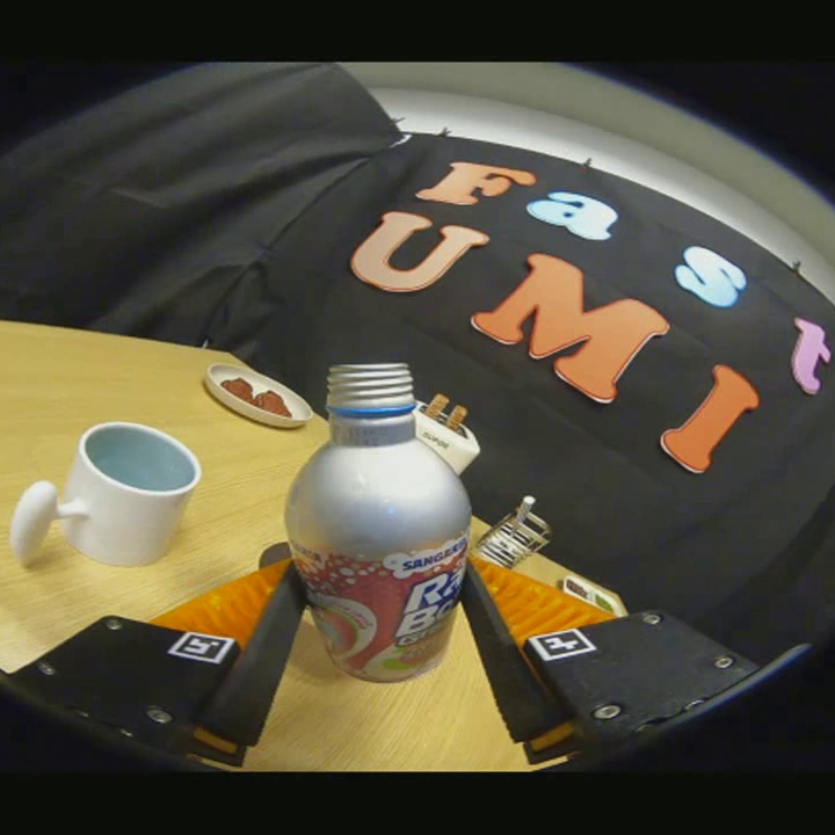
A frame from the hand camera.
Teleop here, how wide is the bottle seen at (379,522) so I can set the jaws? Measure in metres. Looks like 0.059 metres.
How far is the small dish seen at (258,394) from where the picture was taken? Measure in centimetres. 69.1 centimetres, roughly.
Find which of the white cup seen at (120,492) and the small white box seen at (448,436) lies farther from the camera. The more distant is the small white box.
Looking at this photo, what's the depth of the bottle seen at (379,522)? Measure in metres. 0.103 metres.
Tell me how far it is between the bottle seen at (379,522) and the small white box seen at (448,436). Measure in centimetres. It comes to 40.5 centimetres.
